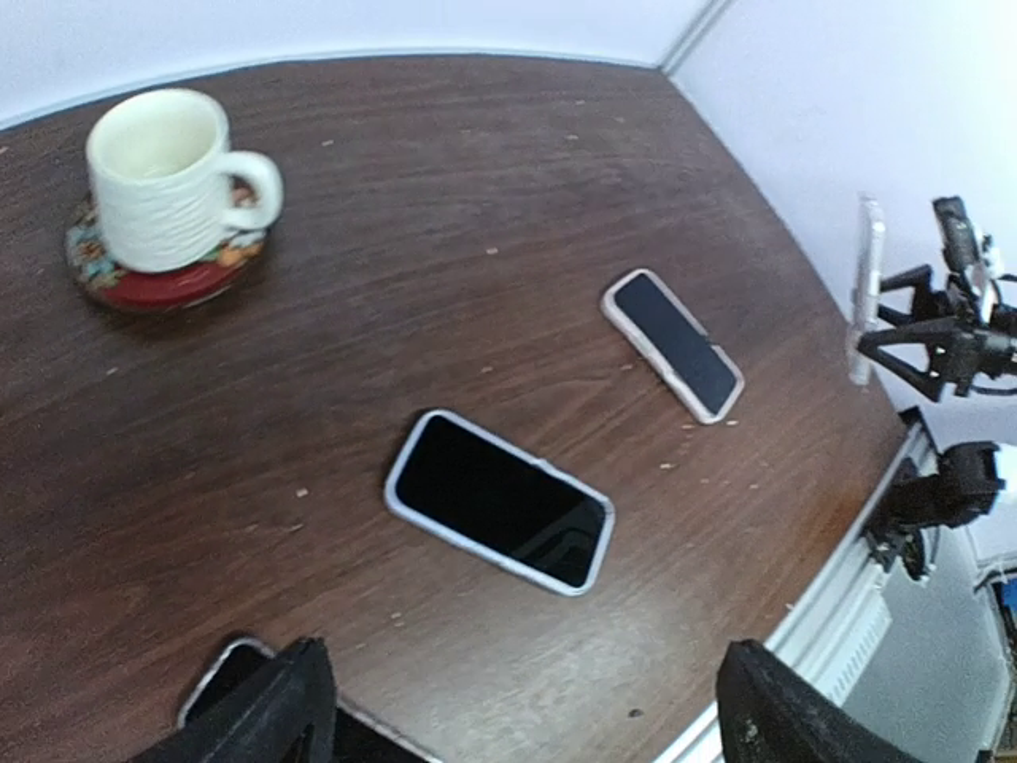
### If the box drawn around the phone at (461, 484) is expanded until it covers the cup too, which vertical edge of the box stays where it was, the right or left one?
right

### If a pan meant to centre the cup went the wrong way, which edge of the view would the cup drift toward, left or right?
left

